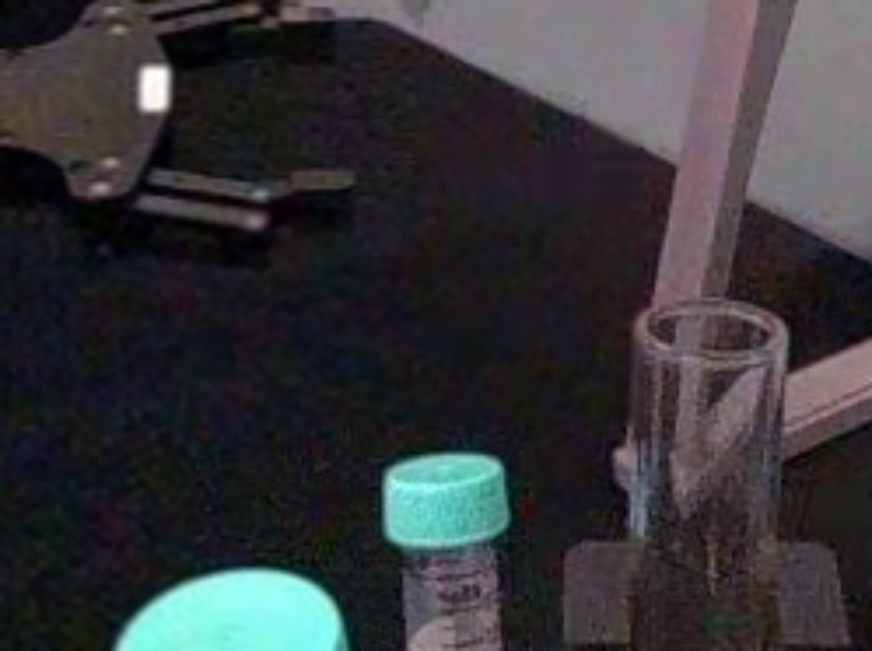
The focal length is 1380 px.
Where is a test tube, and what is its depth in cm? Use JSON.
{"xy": [681, 390], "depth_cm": 14.0}
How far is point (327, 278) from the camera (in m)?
0.58
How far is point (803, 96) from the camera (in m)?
0.60
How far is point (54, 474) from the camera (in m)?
0.46
